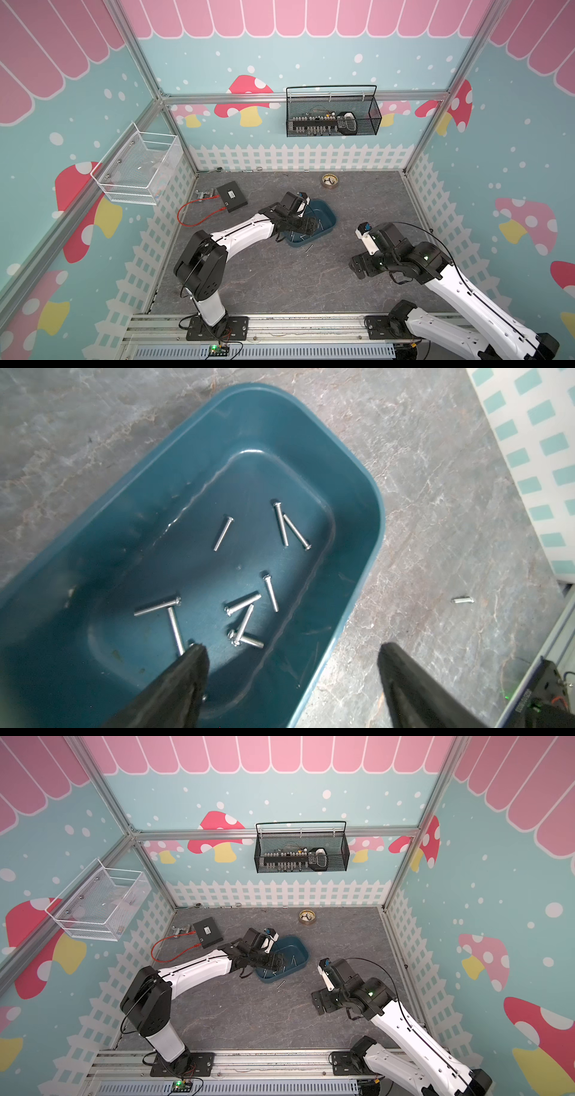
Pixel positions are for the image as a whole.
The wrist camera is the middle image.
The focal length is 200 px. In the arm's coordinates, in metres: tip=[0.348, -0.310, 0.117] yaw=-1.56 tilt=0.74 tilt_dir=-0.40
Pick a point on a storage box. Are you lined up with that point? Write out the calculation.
Storage box: pixel (351, 518)
Spot straight below the gripper: (253, 621)
Error right in the picture ≈ 0.091 m
Error up in the picture ≈ 0.094 m
Picture right, in the arm's axes = (cos(yaw), sin(yaw)) = (cos(-1.56), sin(-1.56)) = (0.011, -1.000)
Picture up, in the arm's axes = (-sin(yaw), cos(yaw)) = (1.000, 0.011)
Move = error right · picture right + error up · picture up = 0.091 · (0.011, -1.000) + 0.094 · (1.000, 0.011) = (0.095, -0.090) m
Goal = tip + move = (0.348, -0.310) + (0.095, -0.090) = (0.443, -0.400) m
Length of the move = √(0.095² + (-0.090)²) = 0.131 m
Lined up (within 0.02 m)? 0.131 ≥ 0.02, so no
